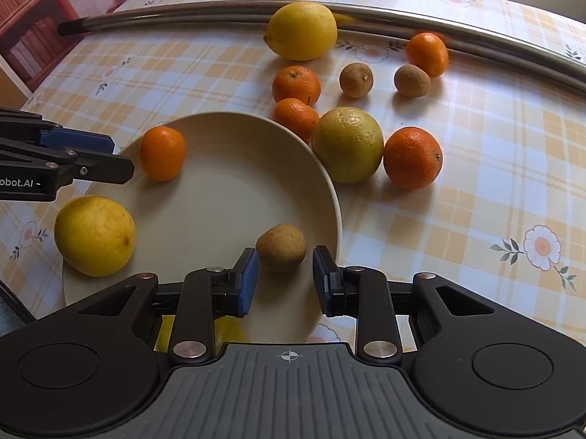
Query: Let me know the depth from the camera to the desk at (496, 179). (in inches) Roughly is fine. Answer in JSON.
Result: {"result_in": 7}
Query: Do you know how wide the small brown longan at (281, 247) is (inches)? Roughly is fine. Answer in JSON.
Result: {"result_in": 1}
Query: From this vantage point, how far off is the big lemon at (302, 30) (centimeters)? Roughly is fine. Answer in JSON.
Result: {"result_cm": 25}
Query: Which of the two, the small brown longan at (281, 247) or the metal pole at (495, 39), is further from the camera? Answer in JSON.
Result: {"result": "metal pole"}
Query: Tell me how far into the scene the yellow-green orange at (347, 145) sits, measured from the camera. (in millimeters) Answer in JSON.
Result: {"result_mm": 185}
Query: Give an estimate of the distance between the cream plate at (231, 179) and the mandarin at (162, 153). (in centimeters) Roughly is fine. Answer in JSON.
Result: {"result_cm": 5}
